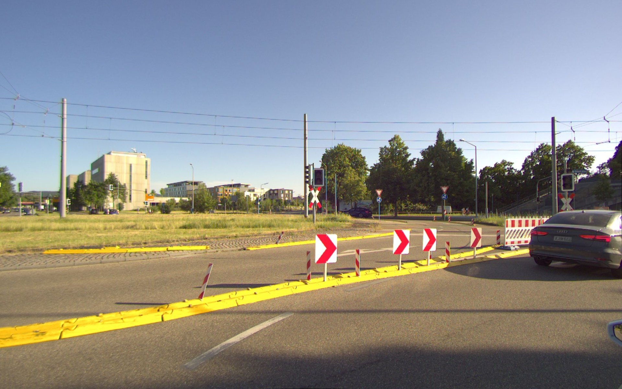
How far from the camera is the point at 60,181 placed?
74.7 ft

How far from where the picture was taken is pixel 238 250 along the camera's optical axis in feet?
31.2

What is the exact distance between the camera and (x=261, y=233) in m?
12.9

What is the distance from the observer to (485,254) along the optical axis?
8.88 m

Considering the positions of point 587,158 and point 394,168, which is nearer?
point 394,168

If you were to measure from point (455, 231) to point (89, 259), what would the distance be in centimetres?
1502

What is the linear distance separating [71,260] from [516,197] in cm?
8983

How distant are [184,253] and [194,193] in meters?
71.3

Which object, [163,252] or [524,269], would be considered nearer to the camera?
[524,269]

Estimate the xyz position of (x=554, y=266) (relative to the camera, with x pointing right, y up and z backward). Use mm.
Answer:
(5785, -1617, -7658)

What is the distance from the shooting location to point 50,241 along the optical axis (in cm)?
953

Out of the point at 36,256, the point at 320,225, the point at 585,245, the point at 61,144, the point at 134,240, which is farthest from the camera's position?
the point at 61,144

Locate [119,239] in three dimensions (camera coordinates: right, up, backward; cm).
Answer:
(-602, -128, -988)

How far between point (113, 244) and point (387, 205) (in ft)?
216

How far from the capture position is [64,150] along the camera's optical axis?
23006mm

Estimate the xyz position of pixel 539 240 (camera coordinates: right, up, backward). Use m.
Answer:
(5.03, -0.92, -7.09)

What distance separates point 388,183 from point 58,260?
46.5m

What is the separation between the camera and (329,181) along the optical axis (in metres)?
73.3

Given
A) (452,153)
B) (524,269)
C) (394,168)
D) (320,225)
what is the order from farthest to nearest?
(394,168)
(452,153)
(320,225)
(524,269)

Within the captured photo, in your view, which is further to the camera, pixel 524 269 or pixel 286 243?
pixel 286 243

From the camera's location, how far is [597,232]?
6516 mm

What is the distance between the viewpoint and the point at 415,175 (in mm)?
47131

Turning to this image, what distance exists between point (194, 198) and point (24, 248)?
7064cm
